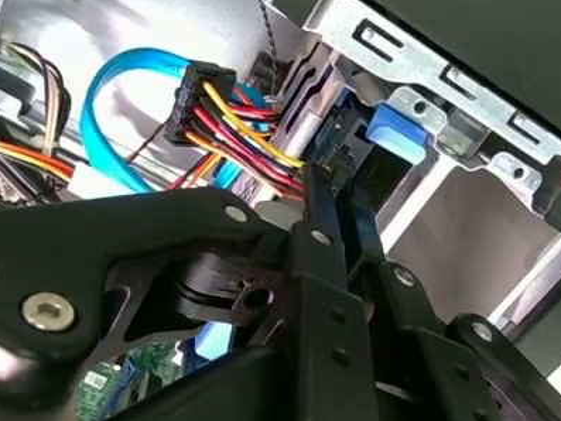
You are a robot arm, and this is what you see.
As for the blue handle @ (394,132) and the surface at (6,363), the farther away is the blue handle @ (394,132).
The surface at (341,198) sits 16 centimeters from the camera.
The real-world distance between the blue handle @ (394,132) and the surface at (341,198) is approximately 2 centimeters.
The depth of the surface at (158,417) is 7 centimeters.
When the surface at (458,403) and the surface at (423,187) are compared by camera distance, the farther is the surface at (423,187).
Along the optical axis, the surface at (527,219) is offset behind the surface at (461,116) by 4 centimeters.
